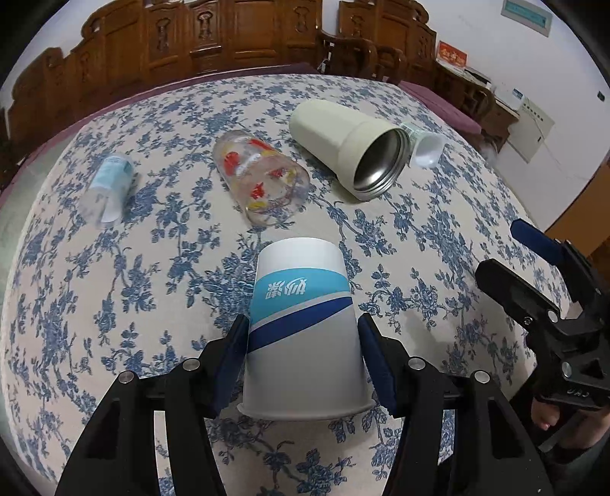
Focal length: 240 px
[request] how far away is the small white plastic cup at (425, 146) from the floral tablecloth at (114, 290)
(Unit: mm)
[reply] Roughly 431 millimetres.
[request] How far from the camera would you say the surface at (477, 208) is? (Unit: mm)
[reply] It's 284 millimetres away.
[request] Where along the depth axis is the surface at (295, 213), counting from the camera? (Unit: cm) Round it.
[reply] Its depth is about 23 centimetres.
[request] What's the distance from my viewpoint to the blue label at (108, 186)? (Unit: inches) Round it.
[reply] About 7 inches from the camera.
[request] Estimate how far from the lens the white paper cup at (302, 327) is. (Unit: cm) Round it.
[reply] 9 centimetres or so.
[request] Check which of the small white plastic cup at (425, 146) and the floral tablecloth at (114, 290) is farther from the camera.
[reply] Probably the small white plastic cup.
